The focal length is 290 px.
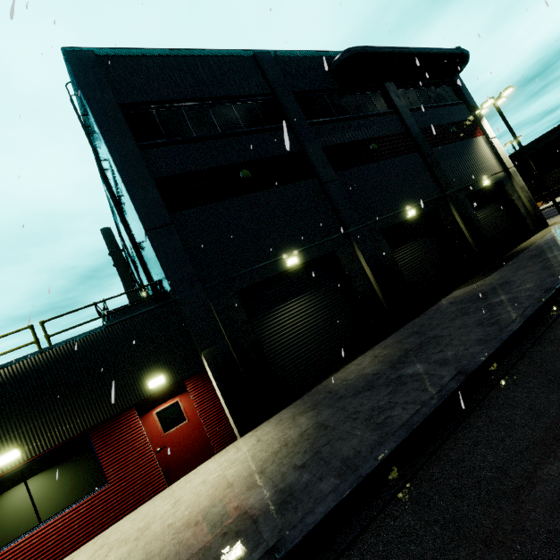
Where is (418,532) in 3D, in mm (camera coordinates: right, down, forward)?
(1759, 3214, 3604)

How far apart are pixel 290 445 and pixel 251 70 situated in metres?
15.9

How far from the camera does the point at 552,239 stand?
601 inches

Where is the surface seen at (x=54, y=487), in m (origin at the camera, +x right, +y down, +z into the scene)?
(-5.78, 5.33, 7.33)

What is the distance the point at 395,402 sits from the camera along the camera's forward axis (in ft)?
21.3

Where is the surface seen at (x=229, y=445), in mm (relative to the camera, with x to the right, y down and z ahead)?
(-1600, 5202, 8963)

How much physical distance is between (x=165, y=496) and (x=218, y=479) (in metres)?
1.76

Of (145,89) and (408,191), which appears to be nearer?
(145,89)

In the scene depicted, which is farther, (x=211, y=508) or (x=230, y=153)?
(x=230, y=153)

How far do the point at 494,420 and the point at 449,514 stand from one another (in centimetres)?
203

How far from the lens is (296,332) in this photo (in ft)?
36.9

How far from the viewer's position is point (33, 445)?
7315 millimetres

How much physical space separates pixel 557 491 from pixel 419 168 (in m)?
16.9

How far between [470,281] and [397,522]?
14224mm

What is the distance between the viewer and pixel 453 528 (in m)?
3.45

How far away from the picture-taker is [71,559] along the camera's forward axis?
662cm

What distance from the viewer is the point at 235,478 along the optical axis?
6.64 meters

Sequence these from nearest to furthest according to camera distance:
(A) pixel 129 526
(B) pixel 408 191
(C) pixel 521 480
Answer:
(C) pixel 521 480 < (A) pixel 129 526 < (B) pixel 408 191

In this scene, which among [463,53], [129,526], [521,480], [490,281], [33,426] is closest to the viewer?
[521,480]

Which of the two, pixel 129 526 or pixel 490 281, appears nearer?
pixel 129 526

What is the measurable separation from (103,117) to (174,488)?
12.2 meters

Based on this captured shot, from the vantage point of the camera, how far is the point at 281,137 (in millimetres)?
13389

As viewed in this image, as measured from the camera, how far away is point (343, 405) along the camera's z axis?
7645 mm
